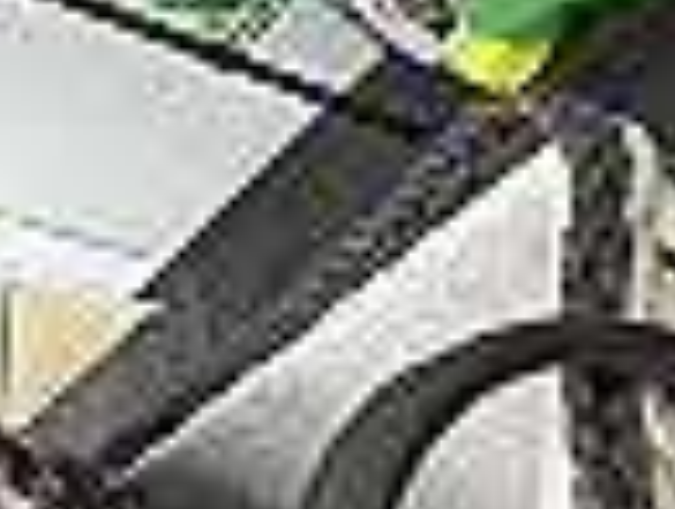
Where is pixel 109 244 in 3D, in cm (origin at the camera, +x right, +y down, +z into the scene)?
(-54.1, -2.3, 209.3)

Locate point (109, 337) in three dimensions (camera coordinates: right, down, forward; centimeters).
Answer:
(-65.8, 24.1, 255.5)

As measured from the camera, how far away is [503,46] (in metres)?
1.21

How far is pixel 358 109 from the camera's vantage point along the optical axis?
125.2 centimetres

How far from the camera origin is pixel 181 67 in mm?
1669

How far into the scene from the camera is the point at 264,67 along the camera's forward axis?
116.5 cm

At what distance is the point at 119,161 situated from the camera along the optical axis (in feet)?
6.12

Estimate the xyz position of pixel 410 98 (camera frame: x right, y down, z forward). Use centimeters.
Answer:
(13.1, -29.9, 177.9)

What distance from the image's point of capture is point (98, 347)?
260.8 centimetres

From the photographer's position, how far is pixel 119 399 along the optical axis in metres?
2.51

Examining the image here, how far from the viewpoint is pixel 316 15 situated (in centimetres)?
158.1

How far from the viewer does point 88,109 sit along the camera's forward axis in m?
1.72
